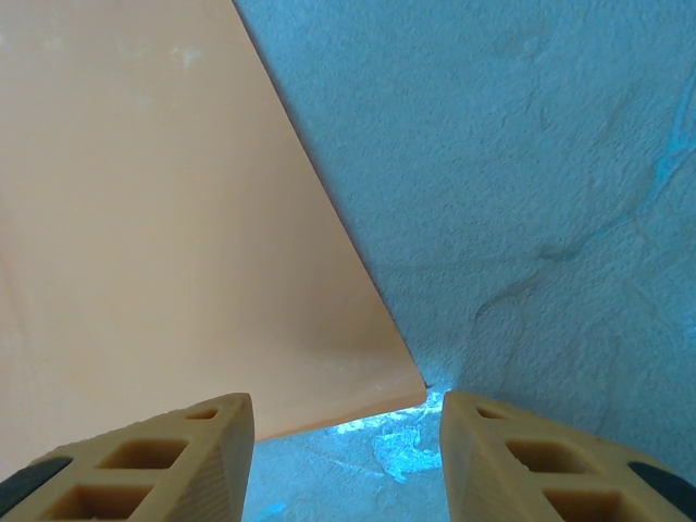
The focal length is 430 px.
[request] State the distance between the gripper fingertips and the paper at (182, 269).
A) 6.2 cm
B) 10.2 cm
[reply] A
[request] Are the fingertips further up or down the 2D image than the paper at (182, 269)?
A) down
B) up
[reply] A
